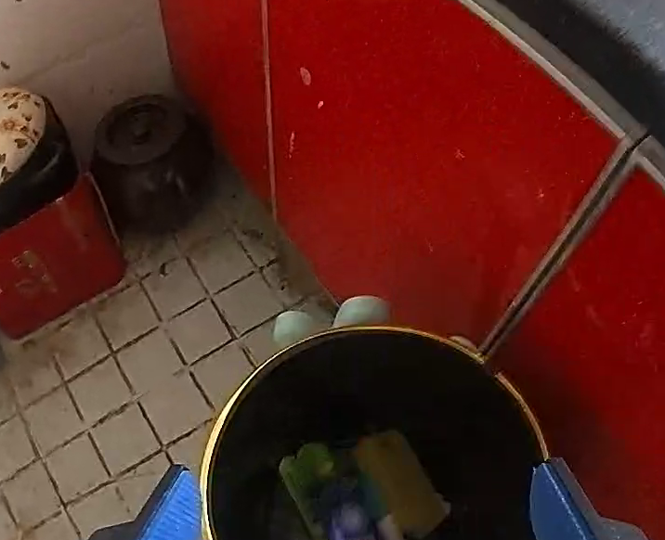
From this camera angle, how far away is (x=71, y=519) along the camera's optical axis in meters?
0.77

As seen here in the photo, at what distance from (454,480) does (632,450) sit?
198 mm

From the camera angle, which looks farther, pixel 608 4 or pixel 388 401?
pixel 388 401

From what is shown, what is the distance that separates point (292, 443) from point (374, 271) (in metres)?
0.22

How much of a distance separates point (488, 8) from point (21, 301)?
32.86 inches

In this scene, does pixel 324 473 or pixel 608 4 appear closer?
pixel 608 4

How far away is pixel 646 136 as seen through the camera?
235 millimetres

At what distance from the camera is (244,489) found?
17.88 inches

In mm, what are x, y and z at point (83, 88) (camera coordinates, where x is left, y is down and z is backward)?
(437, -326, -906)

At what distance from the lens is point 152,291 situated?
96.9 cm

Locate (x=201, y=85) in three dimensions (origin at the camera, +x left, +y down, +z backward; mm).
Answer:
(213, -302, -883)

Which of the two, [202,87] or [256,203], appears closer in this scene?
[202,87]

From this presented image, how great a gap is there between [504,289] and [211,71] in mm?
577

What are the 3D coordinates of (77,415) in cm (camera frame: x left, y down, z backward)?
(42.0, 22.8, -85.0)

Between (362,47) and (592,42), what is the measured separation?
0.817ft

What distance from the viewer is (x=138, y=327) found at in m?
0.94

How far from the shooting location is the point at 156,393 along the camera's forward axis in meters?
0.88

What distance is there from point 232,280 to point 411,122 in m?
0.62

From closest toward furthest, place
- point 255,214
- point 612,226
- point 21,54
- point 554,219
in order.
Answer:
point 612,226 < point 554,219 < point 21,54 < point 255,214

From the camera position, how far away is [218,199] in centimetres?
107.0

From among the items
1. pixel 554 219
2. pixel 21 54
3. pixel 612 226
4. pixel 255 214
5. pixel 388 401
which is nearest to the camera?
pixel 612 226

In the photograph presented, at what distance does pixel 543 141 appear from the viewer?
12.19 inches

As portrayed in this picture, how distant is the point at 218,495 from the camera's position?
1.215 ft
